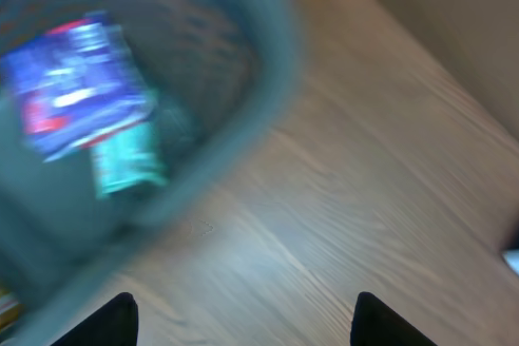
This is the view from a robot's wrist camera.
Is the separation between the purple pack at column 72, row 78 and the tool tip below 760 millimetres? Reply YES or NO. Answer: YES
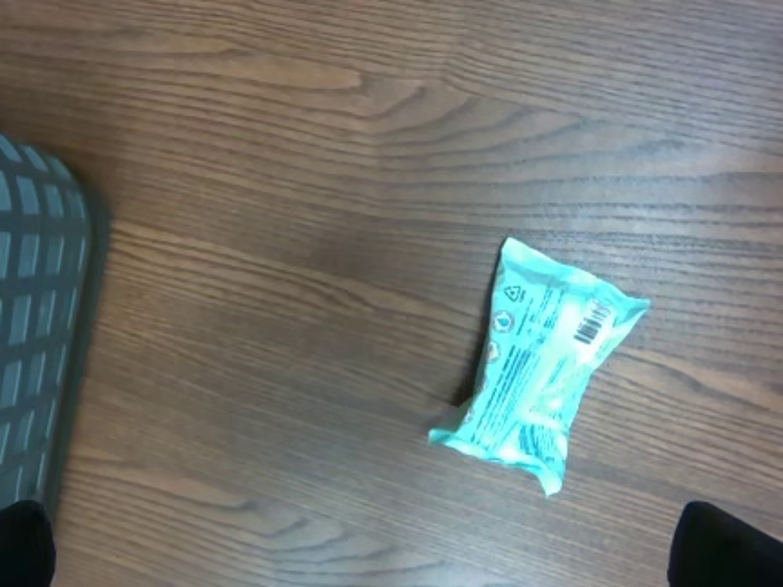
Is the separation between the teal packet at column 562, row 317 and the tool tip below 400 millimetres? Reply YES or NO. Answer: YES
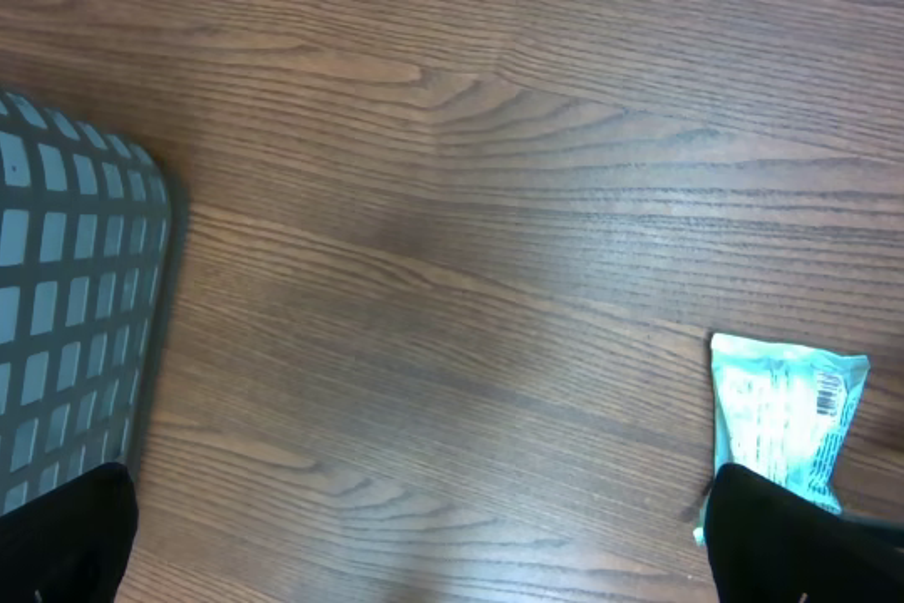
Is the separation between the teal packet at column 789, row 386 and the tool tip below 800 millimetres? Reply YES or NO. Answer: YES
